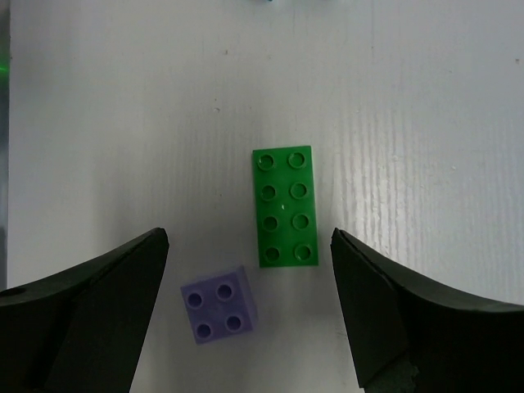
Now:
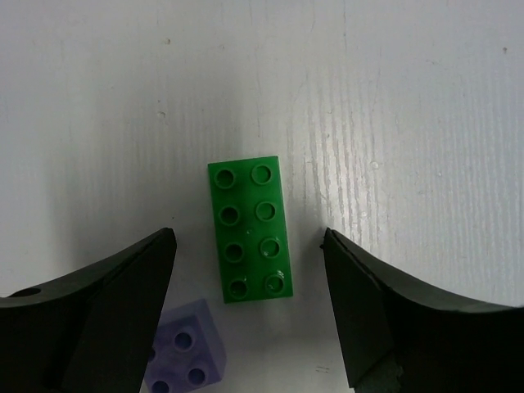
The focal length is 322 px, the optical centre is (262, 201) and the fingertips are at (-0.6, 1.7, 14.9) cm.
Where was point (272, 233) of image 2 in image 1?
[303, 209]
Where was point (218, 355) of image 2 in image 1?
[251, 308]
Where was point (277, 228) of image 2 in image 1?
[308, 205]
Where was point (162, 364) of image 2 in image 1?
[207, 310]
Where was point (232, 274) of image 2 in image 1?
[268, 242]
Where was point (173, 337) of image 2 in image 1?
[216, 288]
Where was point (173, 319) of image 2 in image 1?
[216, 274]
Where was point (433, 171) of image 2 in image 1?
[448, 165]
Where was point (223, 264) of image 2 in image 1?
[260, 232]
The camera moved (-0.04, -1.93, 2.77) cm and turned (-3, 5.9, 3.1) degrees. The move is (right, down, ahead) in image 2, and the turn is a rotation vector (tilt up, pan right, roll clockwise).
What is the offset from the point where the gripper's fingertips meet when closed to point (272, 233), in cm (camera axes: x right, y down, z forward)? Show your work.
Match in image 1: (303, 209)
Lens distortion: small
Corrected for the turn = (303, 209) rotated by (3, -5.9, -3.1) degrees = (270, 191)
Shift in y = 191 - 233 = -42 px
Pixels from centre = 191 - 201 = -10 px
Depth = (focal length × move down - pixels from centre × move ahead) / shift = (322 × (-1.93) - (-10) × 2.77) / (-42) = (-621.46 - (-27.7)) / (-42) = -593.76 / (-42) = 14.1 cm
Right of the camera = (x - centre x) × depth / focal length = (272 - 262) × 14.1 / 322 = 0.4 cm
Down from the camera = (y - centre y) × depth / focal length = (233 - 201) × 14.1 / 322 = 1.4 cm
From the fingertips = (right, down, depth) - fingertips = (0.4, 1.4, 14.1) - (-0.6, 1.7, 14.9) = (1.0, -0.3, -0.8) cm
Would closing now pinch that exact spot? yes
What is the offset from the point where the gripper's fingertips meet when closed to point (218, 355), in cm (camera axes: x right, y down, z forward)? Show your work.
Match in image 1: (251, 308)
Lens distortion: small
Corrected for the turn = (251, 308) rotated by (3, -5.9, -3.1) degrees = (223, 292)
Shift in y = 292 - 355 = -63 px
Pixels from centre = 292 - 201 = 91 px
Depth = (focal length × move down - pixels from centre × move ahead) / shift = (322 × (-1.93) - 91 × 2.77) / (-63) = (-621.46 - 252.07) / (-63) = -873.53 / (-63) = 13.9 cm
Right of the camera = (x - centre x) × depth / focal length = (218 - 262) × 13.9 / 322 = -1.9 cm
Down from the camera = (y - centre y) × depth / focal length = (355 - 201) × 13.9 / 322 = 6.6 cm
From the fingertips = (right, down, depth) - fingertips = (-1.9, 6.6, 13.9) - (-0.6, 1.7, 14.9) = (-1.3, 4.9, -1.0) cm
Would closing now pinch that exact spot? no
